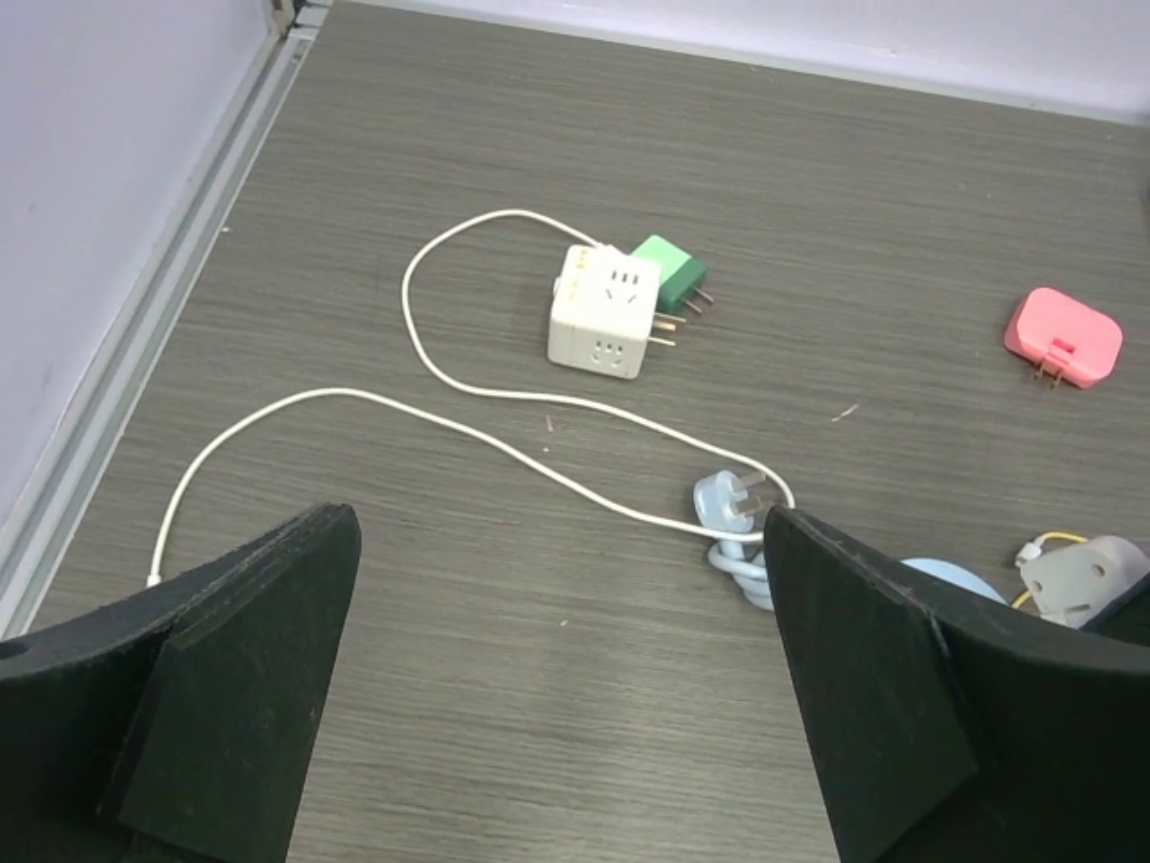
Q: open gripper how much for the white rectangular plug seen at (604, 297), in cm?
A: Maybe 6 cm.
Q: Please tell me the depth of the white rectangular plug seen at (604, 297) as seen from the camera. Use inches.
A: Approximately 16 in.
